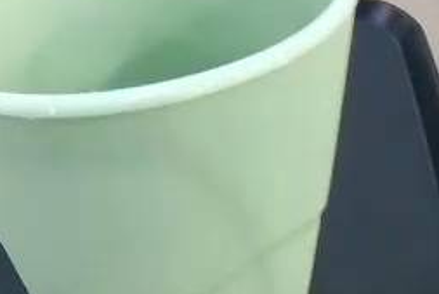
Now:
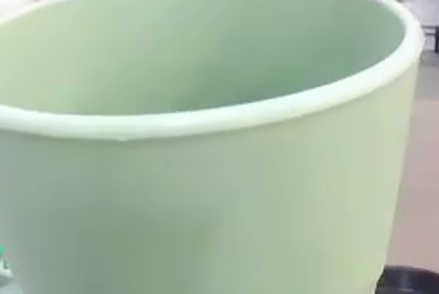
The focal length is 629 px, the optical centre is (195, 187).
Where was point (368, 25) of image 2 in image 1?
moved
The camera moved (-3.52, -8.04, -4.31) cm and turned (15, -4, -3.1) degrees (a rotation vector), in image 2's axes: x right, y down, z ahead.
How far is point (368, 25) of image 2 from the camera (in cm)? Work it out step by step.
Same point in image 1: it moved, so can't triangulate
Depth by eye ≈ 11.5 cm
